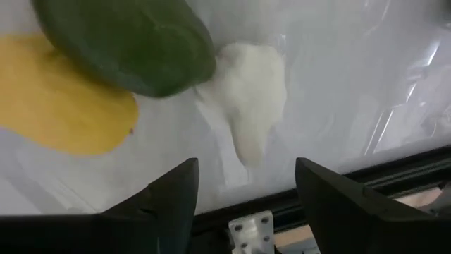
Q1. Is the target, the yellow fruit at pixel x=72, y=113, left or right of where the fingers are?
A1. My answer: left.

